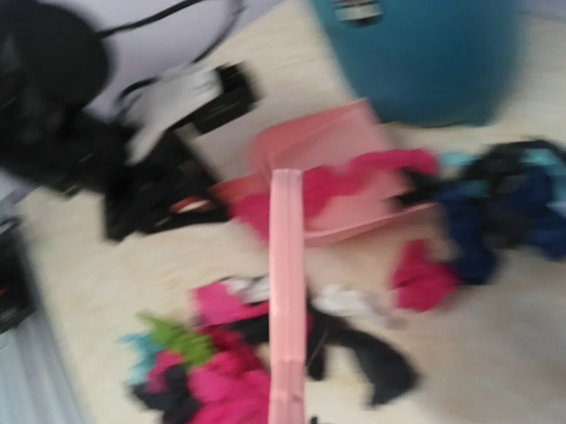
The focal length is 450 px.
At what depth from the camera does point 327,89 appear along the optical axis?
0.56 meters

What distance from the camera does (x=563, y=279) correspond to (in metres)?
0.30

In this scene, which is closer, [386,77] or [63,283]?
[386,77]

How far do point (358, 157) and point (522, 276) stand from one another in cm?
16.5

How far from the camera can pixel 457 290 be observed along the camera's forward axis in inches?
13.03

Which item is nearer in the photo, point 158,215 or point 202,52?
point 158,215

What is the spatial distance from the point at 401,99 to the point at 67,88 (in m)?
0.30

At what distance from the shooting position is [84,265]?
1.690 feet

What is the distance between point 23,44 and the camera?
0.607ft

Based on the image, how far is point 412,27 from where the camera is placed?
0.34 meters

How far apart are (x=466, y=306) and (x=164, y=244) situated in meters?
0.32

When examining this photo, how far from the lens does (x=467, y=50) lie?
0.35 meters

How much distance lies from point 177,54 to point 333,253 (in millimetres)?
554

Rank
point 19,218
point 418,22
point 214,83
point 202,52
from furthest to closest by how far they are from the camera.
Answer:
1. point 202,52
2. point 19,218
3. point 418,22
4. point 214,83

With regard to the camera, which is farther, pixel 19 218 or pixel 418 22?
pixel 19 218

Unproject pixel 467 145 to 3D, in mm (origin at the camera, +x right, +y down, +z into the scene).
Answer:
(185, -66, 419)

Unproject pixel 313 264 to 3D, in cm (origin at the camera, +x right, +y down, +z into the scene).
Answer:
(3.1, 4.6, 39.8)

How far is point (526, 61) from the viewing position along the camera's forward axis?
0.47m

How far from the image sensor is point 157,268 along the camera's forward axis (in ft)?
1.53

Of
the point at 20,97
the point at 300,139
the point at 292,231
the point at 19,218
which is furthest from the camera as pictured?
the point at 19,218

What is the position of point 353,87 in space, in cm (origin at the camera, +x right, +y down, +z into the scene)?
(7.4, -12.5, 43.8)

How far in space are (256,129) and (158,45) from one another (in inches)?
12.94

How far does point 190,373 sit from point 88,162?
173 millimetres
